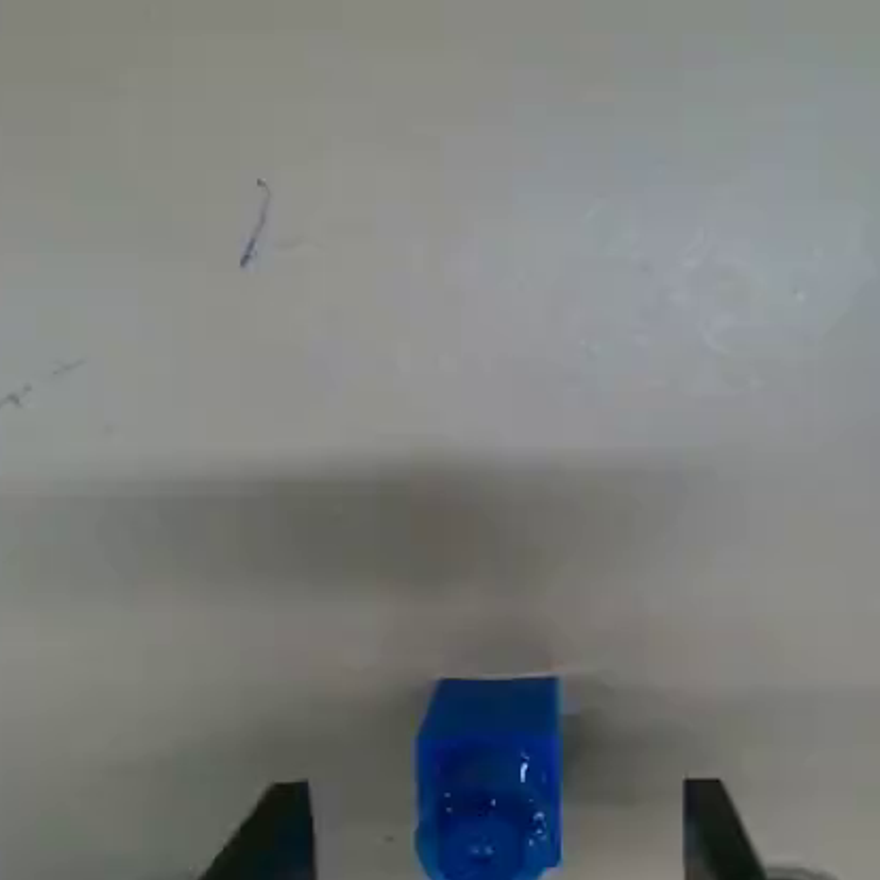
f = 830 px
the blue block depth estimate	6 inches
